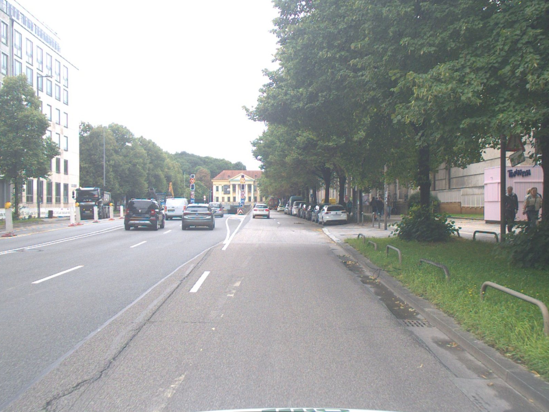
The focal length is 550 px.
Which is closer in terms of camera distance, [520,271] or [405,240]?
[520,271]

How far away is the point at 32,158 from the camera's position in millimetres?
44753

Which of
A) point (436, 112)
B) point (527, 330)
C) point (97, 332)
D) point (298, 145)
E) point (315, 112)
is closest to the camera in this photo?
point (527, 330)

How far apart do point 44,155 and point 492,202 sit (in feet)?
118

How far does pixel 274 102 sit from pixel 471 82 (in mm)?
9020

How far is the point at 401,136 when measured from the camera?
60.1 feet

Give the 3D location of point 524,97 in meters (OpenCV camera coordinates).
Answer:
(3.75, -1.55, 8.29)

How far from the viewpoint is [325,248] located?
63.9 feet

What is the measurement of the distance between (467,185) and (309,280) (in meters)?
46.8

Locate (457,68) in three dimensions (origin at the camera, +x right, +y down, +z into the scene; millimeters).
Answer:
(2875, -2050, 8665)

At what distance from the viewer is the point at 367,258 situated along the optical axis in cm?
1511

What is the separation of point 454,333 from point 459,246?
1043cm

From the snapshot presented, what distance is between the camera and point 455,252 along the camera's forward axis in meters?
15.0

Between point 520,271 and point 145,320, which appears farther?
point 520,271

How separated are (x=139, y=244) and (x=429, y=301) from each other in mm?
14088

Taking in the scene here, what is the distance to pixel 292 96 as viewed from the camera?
56.3 feet

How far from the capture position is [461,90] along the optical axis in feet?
26.7

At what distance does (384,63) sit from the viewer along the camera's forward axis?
10.3 metres

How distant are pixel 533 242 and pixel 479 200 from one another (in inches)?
1467

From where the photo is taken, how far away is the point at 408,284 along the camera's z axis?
9.99 m

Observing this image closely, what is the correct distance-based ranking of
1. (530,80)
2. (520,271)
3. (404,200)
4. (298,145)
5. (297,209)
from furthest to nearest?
(297,209) > (404,200) > (298,145) > (520,271) > (530,80)

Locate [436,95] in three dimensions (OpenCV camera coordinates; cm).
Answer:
(239, -155, 812)

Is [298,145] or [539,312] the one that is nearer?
[539,312]
